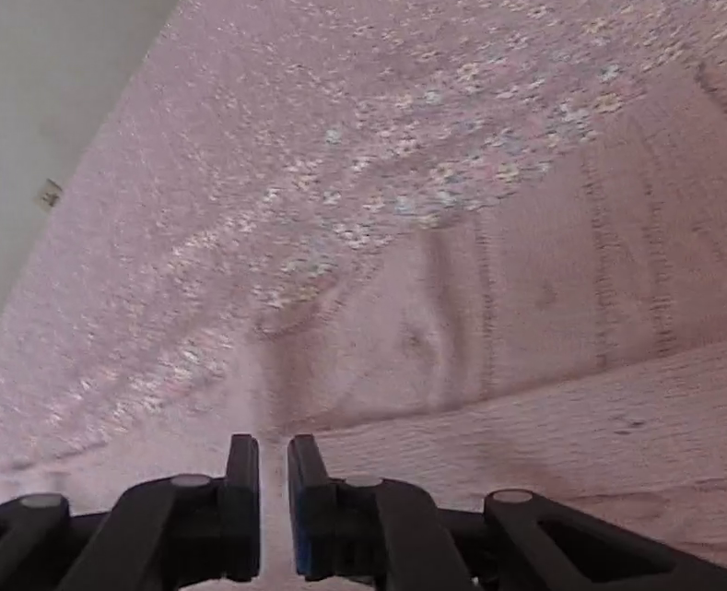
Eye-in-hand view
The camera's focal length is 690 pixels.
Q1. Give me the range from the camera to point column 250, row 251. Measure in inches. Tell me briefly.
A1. About 15.3in from the camera.

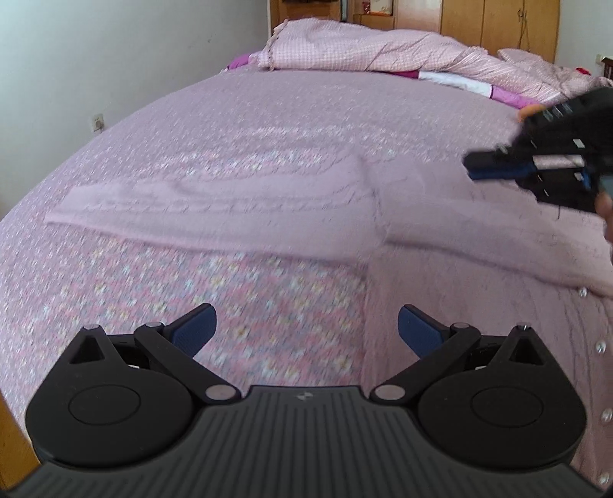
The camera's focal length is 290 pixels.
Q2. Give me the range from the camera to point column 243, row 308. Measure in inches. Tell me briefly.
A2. About 8.1in from the camera.

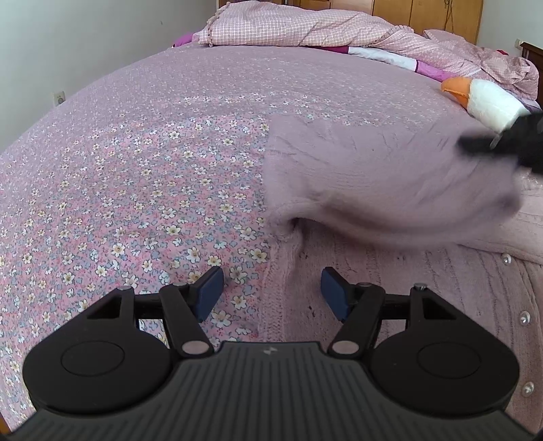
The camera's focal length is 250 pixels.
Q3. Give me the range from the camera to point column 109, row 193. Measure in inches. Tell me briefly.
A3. About 8.8in from the camera.

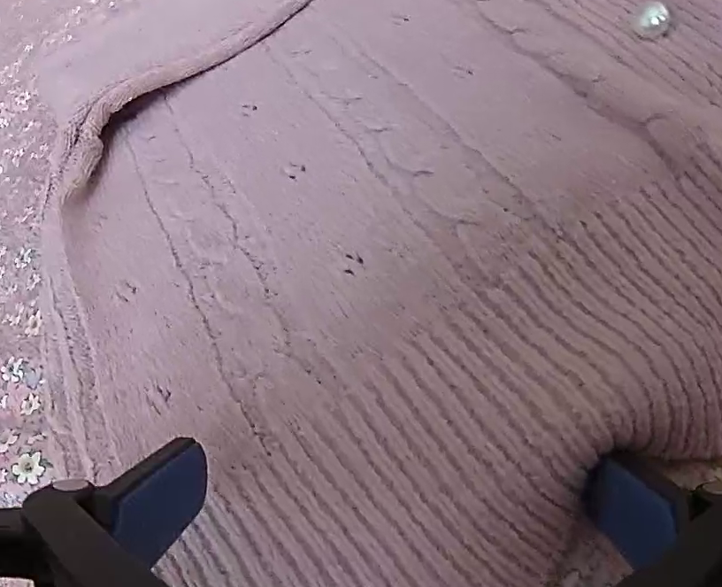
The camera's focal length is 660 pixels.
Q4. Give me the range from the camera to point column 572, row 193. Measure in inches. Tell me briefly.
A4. About 6.7in from the camera.

